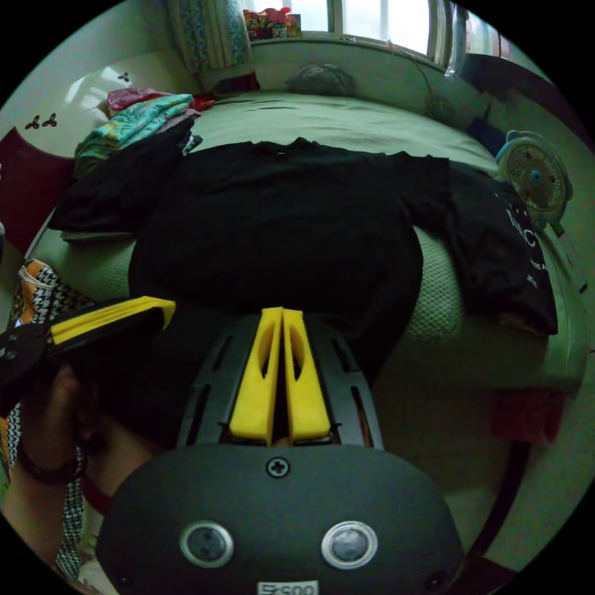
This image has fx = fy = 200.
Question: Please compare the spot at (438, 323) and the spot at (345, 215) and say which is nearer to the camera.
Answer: The spot at (438, 323)

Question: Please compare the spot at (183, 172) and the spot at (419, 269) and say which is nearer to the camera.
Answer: The spot at (419, 269)

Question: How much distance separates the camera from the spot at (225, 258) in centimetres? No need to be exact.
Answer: 27cm

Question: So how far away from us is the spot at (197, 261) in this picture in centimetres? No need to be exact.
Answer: 28cm

